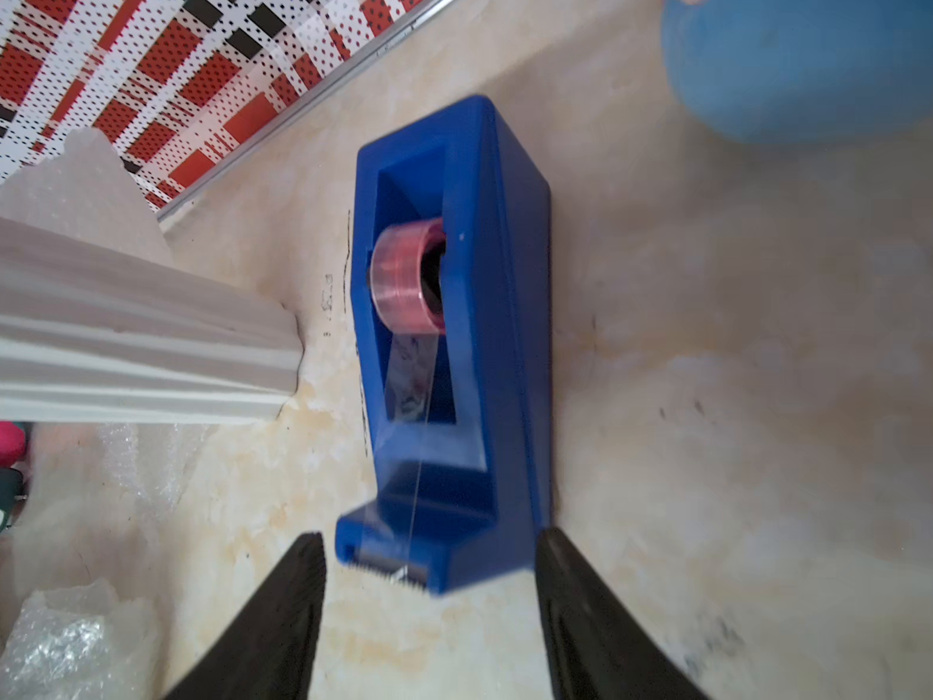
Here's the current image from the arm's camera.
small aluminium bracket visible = No
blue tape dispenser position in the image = (492, 335)
